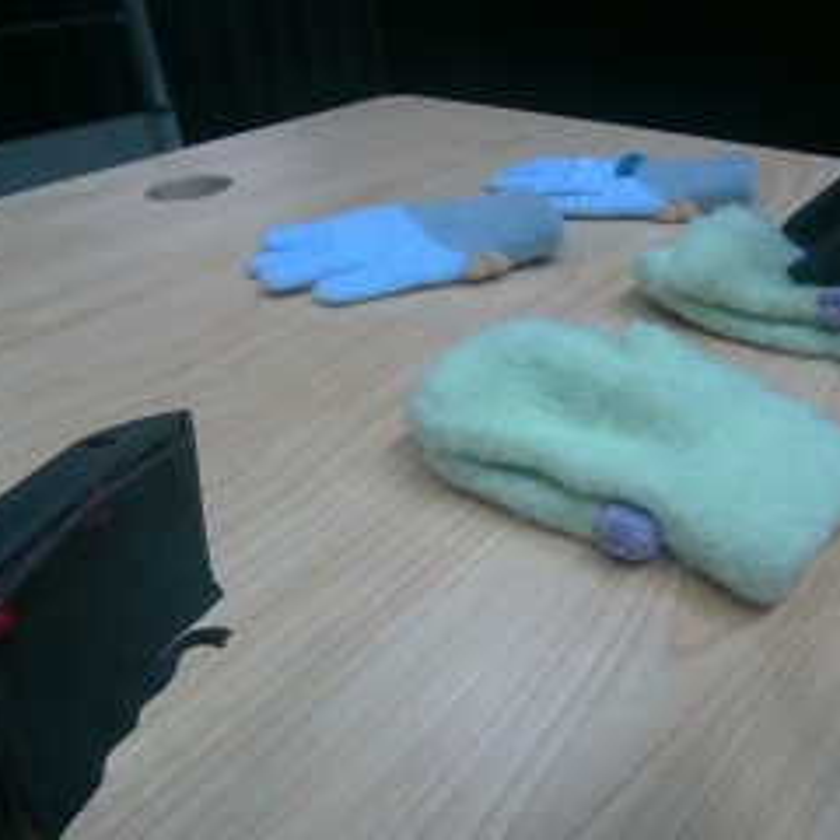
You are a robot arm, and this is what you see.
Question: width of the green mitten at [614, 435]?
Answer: 10.6 centimeters

